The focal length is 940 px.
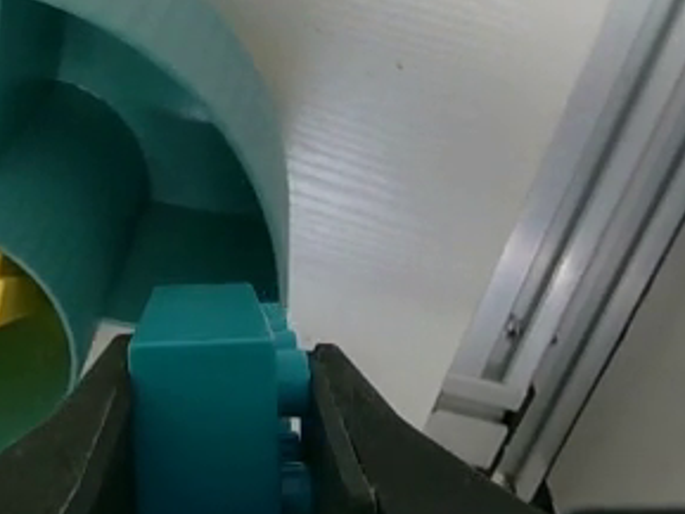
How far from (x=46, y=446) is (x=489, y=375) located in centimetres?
28.4

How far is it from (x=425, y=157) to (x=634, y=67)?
0.07 metres

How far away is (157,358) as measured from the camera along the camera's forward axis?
121mm

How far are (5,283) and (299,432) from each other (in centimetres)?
7.1

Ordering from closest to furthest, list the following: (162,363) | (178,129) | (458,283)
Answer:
(162,363) < (178,129) < (458,283)

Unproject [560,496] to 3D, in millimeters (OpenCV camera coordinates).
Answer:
(89, 99, 399)

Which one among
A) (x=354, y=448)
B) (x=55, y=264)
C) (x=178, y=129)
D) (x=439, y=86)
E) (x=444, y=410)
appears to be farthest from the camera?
(x=444, y=410)

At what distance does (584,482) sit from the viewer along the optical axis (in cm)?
38.4

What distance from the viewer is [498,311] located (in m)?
0.34

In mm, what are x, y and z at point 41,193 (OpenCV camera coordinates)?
(-67, -14, 202)

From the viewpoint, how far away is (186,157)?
27.0cm

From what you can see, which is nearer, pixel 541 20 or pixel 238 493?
pixel 238 493

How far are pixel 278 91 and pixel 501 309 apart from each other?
11.7 centimetres

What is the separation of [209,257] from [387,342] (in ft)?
0.33

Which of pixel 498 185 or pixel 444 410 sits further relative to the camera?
pixel 444 410

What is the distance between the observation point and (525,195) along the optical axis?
0.31m

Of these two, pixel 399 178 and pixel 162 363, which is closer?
pixel 162 363

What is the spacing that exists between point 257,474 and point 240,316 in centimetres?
2.6

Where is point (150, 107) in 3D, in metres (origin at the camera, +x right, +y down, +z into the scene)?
(-0.056, -0.043, 0.264)

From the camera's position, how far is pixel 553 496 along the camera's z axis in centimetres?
40.3

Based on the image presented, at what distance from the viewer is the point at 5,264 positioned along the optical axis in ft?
0.59

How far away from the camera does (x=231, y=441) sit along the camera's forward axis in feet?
0.40

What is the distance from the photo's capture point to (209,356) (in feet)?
0.40
